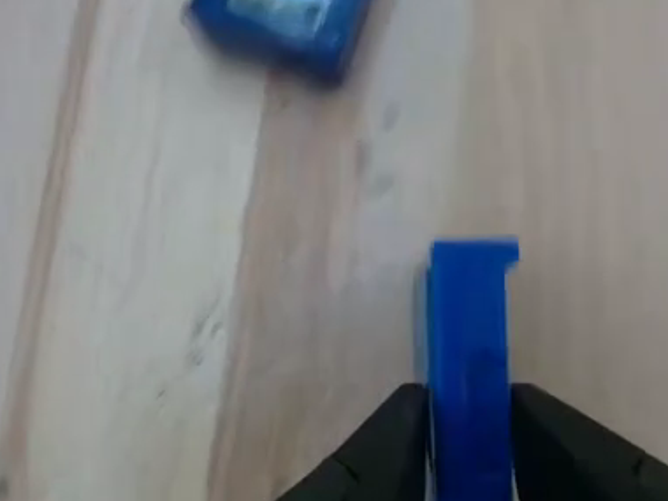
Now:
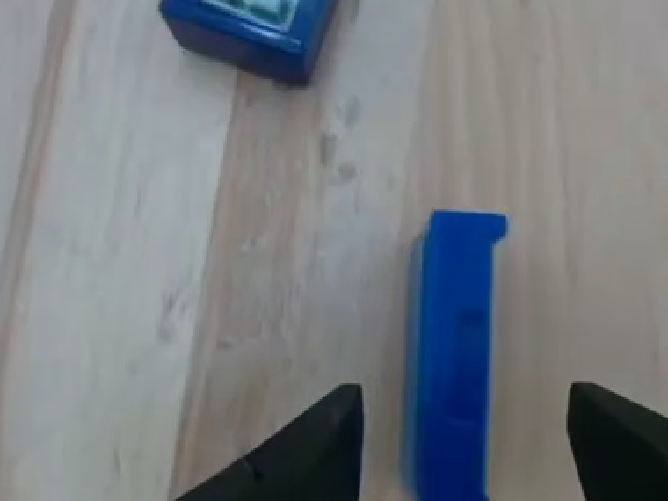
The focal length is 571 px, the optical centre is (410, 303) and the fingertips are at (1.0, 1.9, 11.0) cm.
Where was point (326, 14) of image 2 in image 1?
[358, 19]
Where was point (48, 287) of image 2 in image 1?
[74, 310]
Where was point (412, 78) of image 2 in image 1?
[451, 80]
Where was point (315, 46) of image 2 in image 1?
[348, 51]
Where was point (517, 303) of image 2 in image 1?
[568, 316]
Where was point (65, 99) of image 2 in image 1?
[91, 106]
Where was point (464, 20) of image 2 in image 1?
[507, 17]
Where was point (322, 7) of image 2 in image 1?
[354, 13]
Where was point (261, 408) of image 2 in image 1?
[296, 438]
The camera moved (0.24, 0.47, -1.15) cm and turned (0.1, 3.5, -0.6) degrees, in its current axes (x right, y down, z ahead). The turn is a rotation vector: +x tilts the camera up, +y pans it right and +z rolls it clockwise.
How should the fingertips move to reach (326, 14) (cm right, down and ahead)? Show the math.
Same point in image 1: (358, 19)
Lens distortion: small
Corrected for the turn = (358, 19) rotated by (-0.1, -3.5, 0.6) degrees = (326, 17)
Shift in y = 17 - 14 = 3 px, too small to triangulate
Depth ≈ 14.5 cm
Right of the camera = (x - centre x) × depth / focal length = (326 - 410) × 14.5 / 571 = -2.1 cm
Down from the camera = (y - centre y) × depth / focal length = (14 - 303) × 14.5 / 571 = -7.3 cm
From the fingertips = (right, down, depth) - fingertips = (-2.1, -7.3, 14.5) - (1.0, 1.9, 11.0) = (-3.1, -9.2, 3.5) cm
If I closed now, would that point be between the fingertips? no
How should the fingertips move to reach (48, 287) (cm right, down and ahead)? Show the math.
Same point in image 1: (74, 310)
Lens distortion: small
Corrected for the turn = (74, 310) rotated by (-0.1, -3.5, 0.6) degrees = (25, 307)
Shift in x = 25 - 48 = -23 px
Pixels from centre = 25 - 410 = -385 px
Depth = (focal length × move right - pixels from centre × move ahead) / shift = (571 × 0.24 - (-385) × (-1.15)) / (-23) = (137.04 - 442.75) / (-23) = -305.71 / (-23) = 13.3 cm
Right of the camera = (x - centre x) × depth / focal length = (48 - 410) × 13.3 / 571 = -8.4 cm
Down from the camera = (y - centre y) × depth / focal length = (287 - 303) × 13.3 / 571 = -0.4 cm
From the fingertips = (right, down, depth) - fingertips = (-8.4, -0.4, 13.3) - (1.0, 1.9, 11.0) = (-9.4, -2.3, 2.3) cm
If I closed now, would that point be between the fingertips? no
